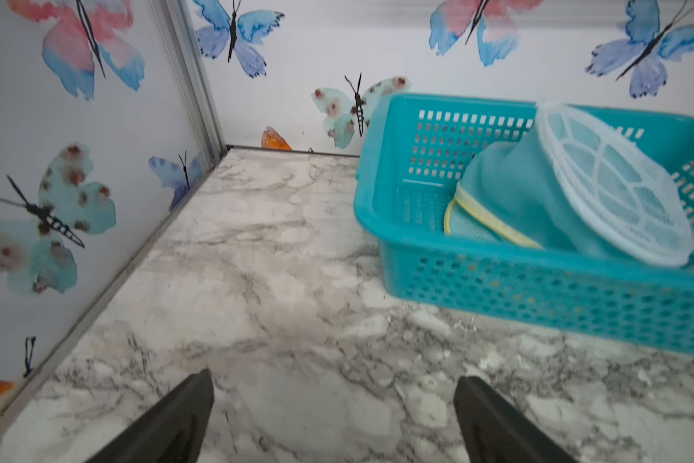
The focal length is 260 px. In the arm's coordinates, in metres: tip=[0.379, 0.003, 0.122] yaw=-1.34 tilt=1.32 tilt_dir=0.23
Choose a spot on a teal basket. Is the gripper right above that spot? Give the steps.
Teal basket: at (624, 300)
Going straight down, the gripper lands at: (330, 461)
Offset right in the image: about 0.189 m
Offset up in the image: about 0.064 m
Image right, in the arm's axes = (cos(yaw), sin(yaw)) = (cos(-1.34), sin(-1.34)) = (0.229, -0.973)
Image up, in the arm's axes = (-sin(yaw), cos(yaw)) = (0.973, 0.229)
Move = offset right * image right + offset up * image up = 0.189 * (0.229, -0.973) + 0.064 * (0.973, 0.229) = (0.106, -0.169) m
Goal = tip + move = (0.379, 0.003) + (0.106, -0.169) = (0.485, -0.166) m
Length of the move = sqrt(0.106^2 + (-0.169)^2) = 0.199 m
Lined up (within 0.02 m)? 0.199 >= 0.02, so no
